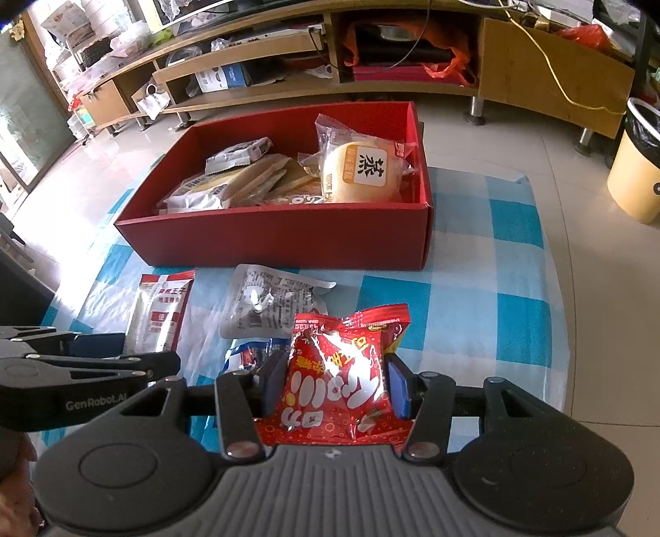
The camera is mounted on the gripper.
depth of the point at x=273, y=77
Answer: approximately 86 cm
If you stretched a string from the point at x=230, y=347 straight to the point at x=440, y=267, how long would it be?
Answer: approximately 18 cm
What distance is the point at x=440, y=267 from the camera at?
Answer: approximately 24 cm
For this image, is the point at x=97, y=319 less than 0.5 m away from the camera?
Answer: yes
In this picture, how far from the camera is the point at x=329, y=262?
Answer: approximately 25 cm
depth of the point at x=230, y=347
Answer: approximately 23 cm
